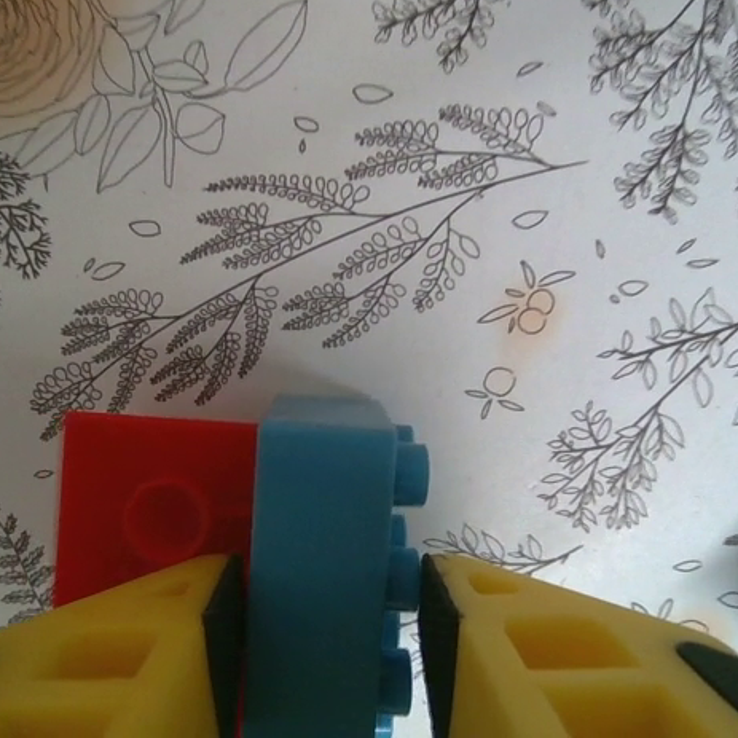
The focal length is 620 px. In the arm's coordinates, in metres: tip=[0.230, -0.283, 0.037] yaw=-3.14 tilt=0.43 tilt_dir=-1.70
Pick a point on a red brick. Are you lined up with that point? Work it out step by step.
Red brick: pixel (147, 507)
Going straight down, the gripper lands at: (331, 583)
Gap right in the image ≈ -0.029 m
Gap up in the image ≈ 0.011 m
Image right, in the arm's axes = (cos(yaw), sin(yaw)) = (cos(-3.14), sin(-3.14)) = (-1.000, -0.002)
Image up, in the arm's axes = (-sin(yaw), cos(yaw)) = (0.002, -1.000)
Move = gap right * image right + gap up * image up = -0.029 * (-1.000, -0.002) + 0.011 * (0.002, -1.000) = (0.029, -0.011) m
New position = tip + move = (0.230, -0.283) + (0.029, -0.011) = (0.259, -0.294) m
Length of the move = sqrt(0.029^2 + (-0.011)^2) = 0.031 m
Lined up (within 0.02 m)? 0.031 >= 0.02, so no
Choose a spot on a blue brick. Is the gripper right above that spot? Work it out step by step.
Blue brick: pixel (324, 501)
Going straight down, the gripper lands at: (331, 583)
Gap right in the image ≈ -0.002 m
Gap up in the image ≈ 0.015 m
Image right, in the arm's axes = (cos(yaw), sin(yaw)) = (cos(-3.14), sin(-3.14)) = (-1.000, -0.002)
Image up, in the arm's axes = (-sin(yaw), cos(yaw)) = (0.002, -1.000)
Move = gap right * image right + gap up * image up = -0.002 * (-1.000, -0.002) + 0.015 * (0.002, -1.000) = (0.002, -0.015) m
New position = tip + move = (0.230, -0.283) + (0.002, -0.015) = (0.232, -0.298) m
Length of the move = sqrt(0.002^2 + (-0.015)^2) = 0.015 m
Lined up (within 0.02 m)? 0.015 < 0.02, so yes
